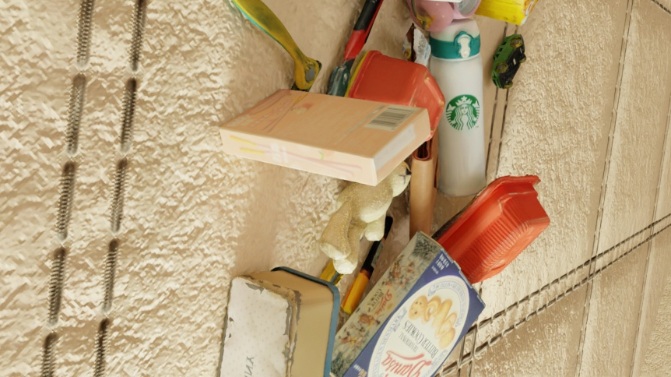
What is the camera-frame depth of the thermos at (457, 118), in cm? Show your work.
Edge pixels: (452, 22), (466, 197)
Physical span across the line of sight ~ 22.0 cm
Span in pixels = sqrt((466 - 452)**2 + (197 - 22)**2) = 176 px
Focal length ~ 710 px
Distance from the camera = focal length * physical span / span in pixels = 710 * 22.0 / 176 = 88.8 cm
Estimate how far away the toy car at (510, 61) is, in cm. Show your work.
Edge pixels: (521, 34), (494, 85)
Physical span across the line of sight ~ 8.4 cm
Span in pixels = sqrt((521 - 494)**2 + (85 - 34)**2) = 58 px
Distance from the camera = focal length * physical span / span in pixels = 710 * 8.4 / 58 = 102.8 cm
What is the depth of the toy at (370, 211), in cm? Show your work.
Edge pixels: (402, 161), (346, 273)
Physical span across the line of sight ~ 13.0 cm
Span in pixels = sqrt((402 - 346)**2 + (273 - 161)**2) = 125 px
Distance from the camera = focal length * physical span / span in pixels = 710 * 13.0 / 125 = 73.8 cm
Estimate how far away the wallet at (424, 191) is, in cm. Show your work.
Edge pixels: (427, 140), (426, 233)
Physical span across the line of sight ~ 11.1 cm
Span in pixels = sqrt((427 - 426)**2 + (233 - 140)**2) = 93 px
Distance from the camera = focal length * physical span / span in pixels = 710 * 11.1 / 93 = 84.7 cm
